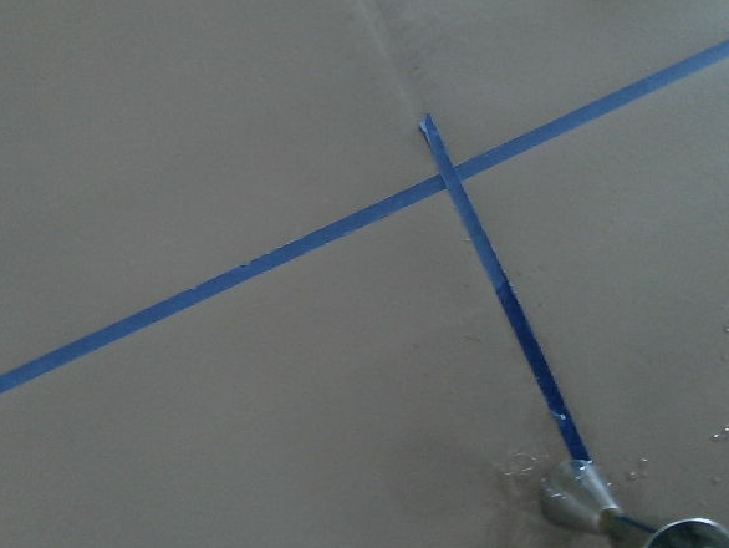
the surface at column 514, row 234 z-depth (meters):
0.36
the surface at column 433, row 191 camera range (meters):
0.36
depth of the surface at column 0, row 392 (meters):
0.33
